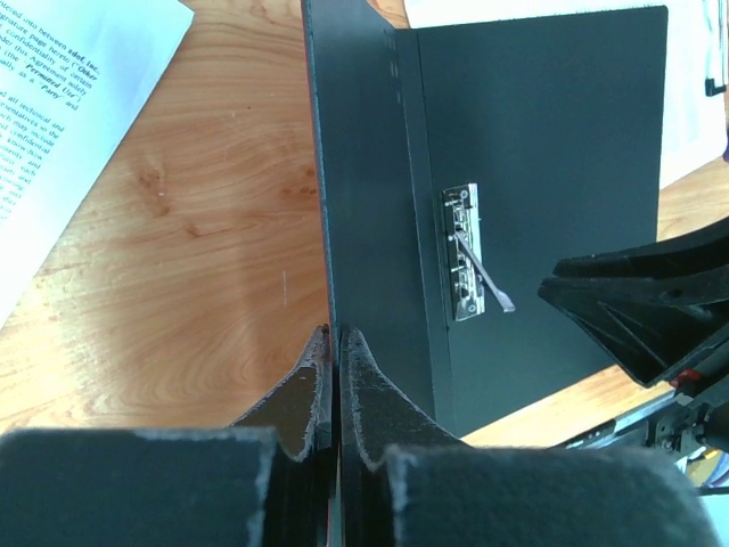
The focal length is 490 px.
Need depth of the spot at (513, 396) from the camera. Measure in centimetres. Answer in a sentence.
Judging by eye, the spot at (513, 396) is 42.0 centimeters from the camera.

Estimate depth: the spot at (496, 197). Measure in centimetres. Answer in a sentence.
The spot at (496, 197) has a depth from the camera of 36.7 centimeters.

Under 20 centimeters from the camera, the spot at (658, 87)? Yes or no?
No.

Tell me which of the spot at (59, 120) and the spot at (281, 122) sits nearer to the lens. Answer in a sentence.
Of the two, the spot at (59, 120) and the spot at (281, 122), the one nearest the camera is the spot at (59, 120).

